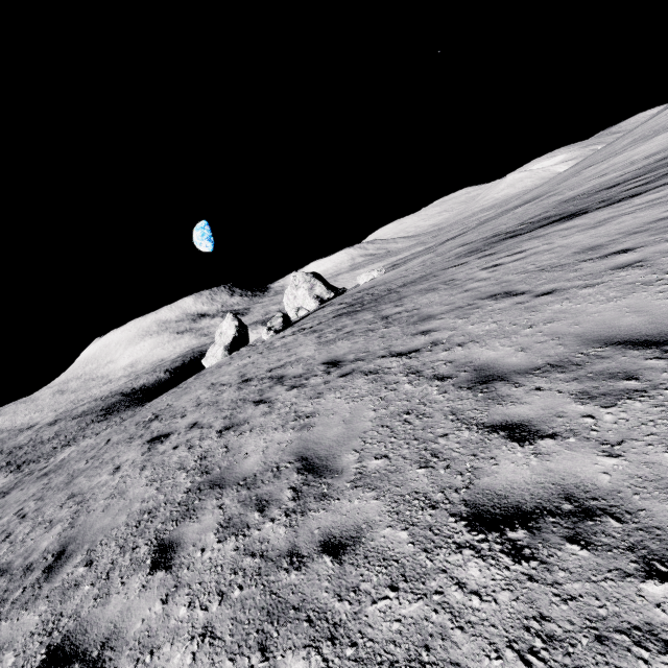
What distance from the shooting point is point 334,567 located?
2711 millimetres

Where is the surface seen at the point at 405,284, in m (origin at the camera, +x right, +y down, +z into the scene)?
(3.39, -2.35, 15.83)

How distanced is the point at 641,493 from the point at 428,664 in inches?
69.4

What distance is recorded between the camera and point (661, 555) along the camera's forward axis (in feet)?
6.19

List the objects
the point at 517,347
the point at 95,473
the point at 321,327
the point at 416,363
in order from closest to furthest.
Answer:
the point at 517,347, the point at 416,363, the point at 95,473, the point at 321,327

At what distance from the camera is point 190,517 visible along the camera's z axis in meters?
4.39

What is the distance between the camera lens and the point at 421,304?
10.1 meters

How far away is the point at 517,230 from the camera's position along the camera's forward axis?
1617 cm

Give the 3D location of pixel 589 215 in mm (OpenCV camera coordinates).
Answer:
(8637, -4010, 11305)

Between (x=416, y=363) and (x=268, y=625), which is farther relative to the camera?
(x=416, y=363)

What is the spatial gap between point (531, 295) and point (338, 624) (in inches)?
250

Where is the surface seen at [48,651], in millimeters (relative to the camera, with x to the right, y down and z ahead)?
(-2738, 3048, 3203)

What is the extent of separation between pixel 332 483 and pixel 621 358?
135 inches

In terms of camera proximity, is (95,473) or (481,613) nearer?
(481,613)

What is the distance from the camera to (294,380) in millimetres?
8320

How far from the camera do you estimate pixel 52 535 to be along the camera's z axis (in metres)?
5.77

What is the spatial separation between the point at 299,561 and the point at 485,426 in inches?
88.4

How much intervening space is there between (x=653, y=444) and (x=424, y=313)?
6.50 meters

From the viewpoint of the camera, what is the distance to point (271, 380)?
31.2ft

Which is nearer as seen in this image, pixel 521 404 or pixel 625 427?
pixel 625 427

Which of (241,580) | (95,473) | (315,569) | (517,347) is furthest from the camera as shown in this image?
(95,473)

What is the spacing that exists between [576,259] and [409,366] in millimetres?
4966

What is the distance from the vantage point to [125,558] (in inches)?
162
